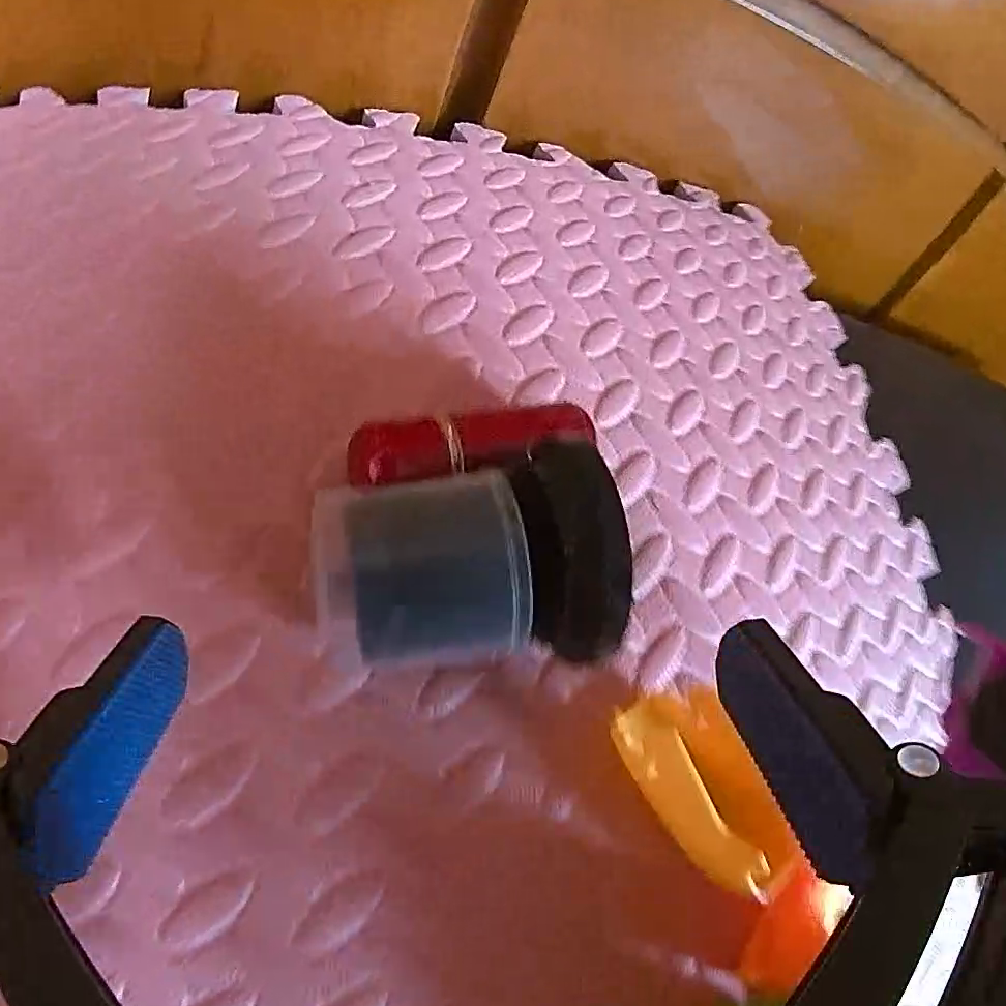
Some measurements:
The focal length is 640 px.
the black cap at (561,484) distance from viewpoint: 141 mm
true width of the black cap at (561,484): 23 mm
